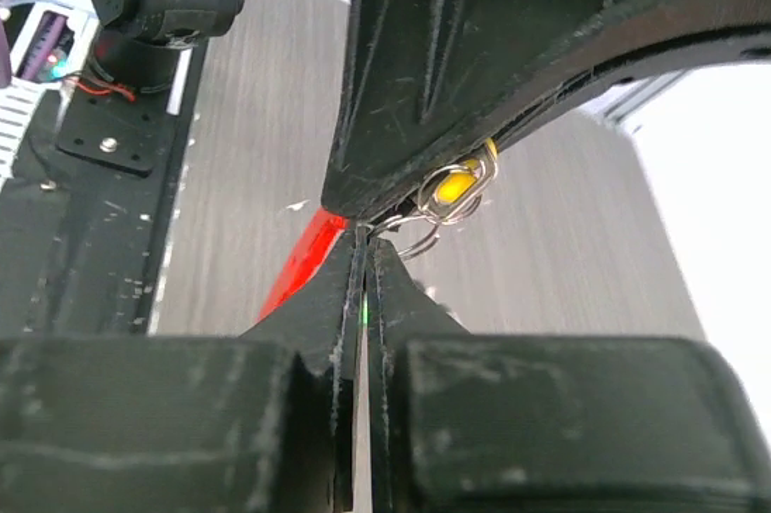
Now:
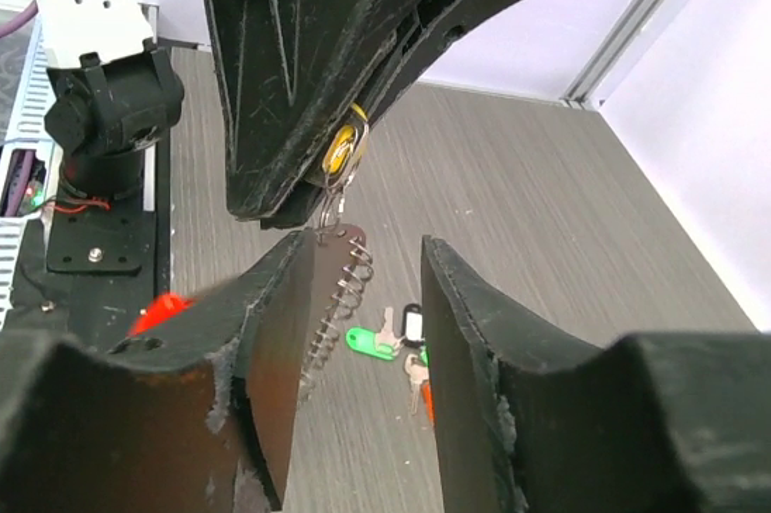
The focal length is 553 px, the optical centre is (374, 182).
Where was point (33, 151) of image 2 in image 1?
[65, 17]
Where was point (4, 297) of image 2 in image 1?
[5, 163]
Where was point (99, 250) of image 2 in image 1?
[113, 141]
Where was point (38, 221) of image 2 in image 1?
[57, 93]
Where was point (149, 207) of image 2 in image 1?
[173, 110]
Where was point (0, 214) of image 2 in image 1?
[18, 74]
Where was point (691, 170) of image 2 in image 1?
[708, 221]
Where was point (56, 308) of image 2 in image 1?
[57, 190]
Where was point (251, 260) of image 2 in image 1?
[264, 195]
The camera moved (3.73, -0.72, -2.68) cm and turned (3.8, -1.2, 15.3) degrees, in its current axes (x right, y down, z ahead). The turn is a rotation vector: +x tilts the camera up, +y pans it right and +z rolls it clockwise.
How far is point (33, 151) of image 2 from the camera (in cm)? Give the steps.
Match in image 1: (65, 17)
Lens distortion: small
With the camera's turn undone = (65, 17) rotated by (-3.8, 1.2, -15.3) degrees = (57, 141)
Shift in x = 57 − 33 = 24 px
Pixels from centre = 57 − 374 = -317 px
Depth = (focal length × move right − pixels from centre × move ahead) ÷ shift = (553 × 3.73 − (-317) × (-2.68)) ÷ 24 = (2062.69 − 849.56) ÷ 24 = 1213.13 ÷ 24 = 50.5 cm
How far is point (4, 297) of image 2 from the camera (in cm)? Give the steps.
Match in image 1: (5, 163)
Lens distortion: small
With the camera's turn undone = (5, 163) rotated by (-3.8, 1.2, -15.3) degrees = (32, 295)
Shift in x = 32 − 4 = 28 px
Pixels from centre = 32 − 374 = -342 px
Depth = (focal length × move right − pixels from centre × move ahead) ÷ shift = (553 × 3.73 − (-342) × (-2.68)) ÷ 28 = (2062.69 − 916.56) ÷ 28 = 1146.13 ÷ 28 = 40.9 cm
